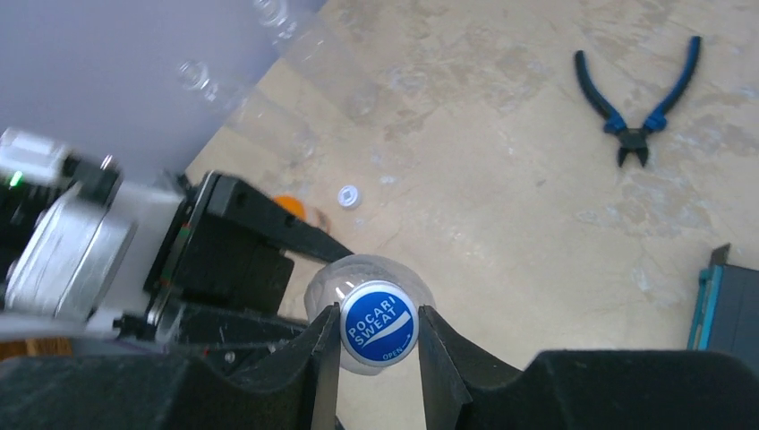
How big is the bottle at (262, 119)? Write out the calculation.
Real span ≈ 21.3 cm
Edge pixels: (178, 69), (314, 150)
Span in the image = sqrt((314 - 178)^2 + (150 - 69)^2) = 158 px
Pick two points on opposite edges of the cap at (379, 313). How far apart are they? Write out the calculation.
Real span ≈ 2.8 cm
Edge pixels: (379, 280), (379, 366)
Span in the image = 366 - 280 = 86 px
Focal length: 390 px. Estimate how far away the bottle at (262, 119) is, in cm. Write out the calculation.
Depth = focal length * real span / span in the image = 390 * 21.3 / 158 = 52.6 cm
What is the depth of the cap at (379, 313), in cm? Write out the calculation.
Depth = focal length * real span / span in the image = 390 * 2.8 / 86 = 12.7 cm
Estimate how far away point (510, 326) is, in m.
0.42
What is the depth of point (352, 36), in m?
0.61
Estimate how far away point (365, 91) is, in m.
0.54
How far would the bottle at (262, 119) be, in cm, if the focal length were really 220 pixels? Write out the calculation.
Depth = focal length * real span / span in the image = 220 * 21.3 / 158 = 29.7 cm
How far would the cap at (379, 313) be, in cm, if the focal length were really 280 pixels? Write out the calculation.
Depth = focal length * real span / span in the image = 280 * 2.8 / 86 = 9.1 cm
